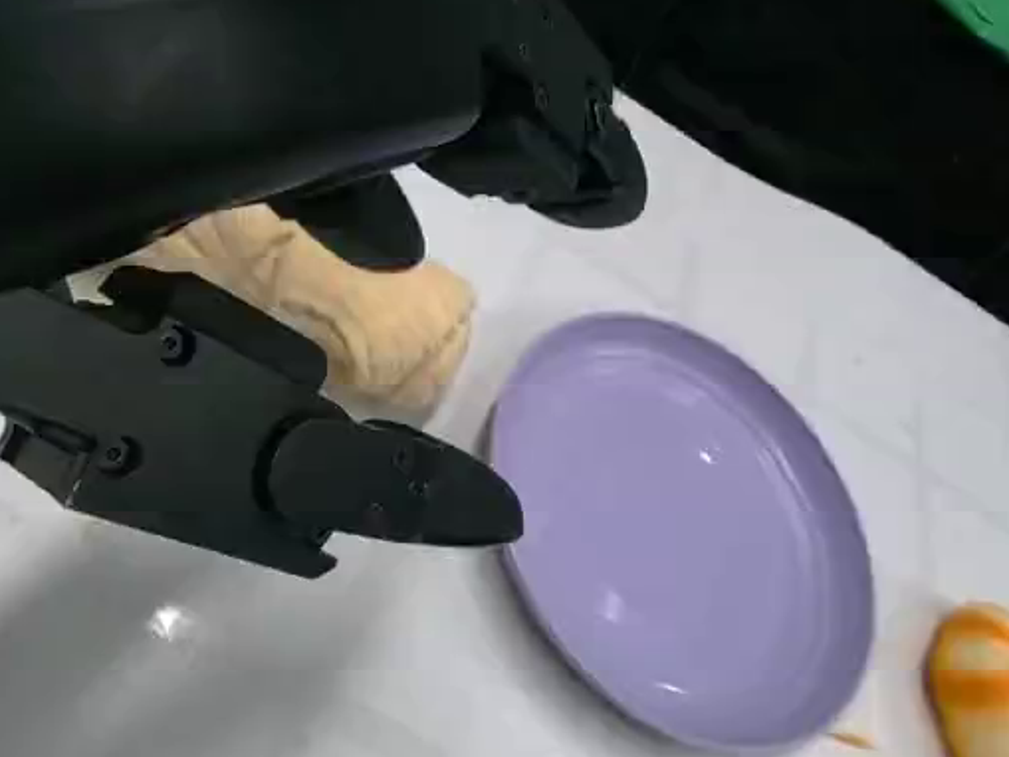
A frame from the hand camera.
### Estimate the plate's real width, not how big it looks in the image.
19.1 centimeters.

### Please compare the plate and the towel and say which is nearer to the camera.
The towel.

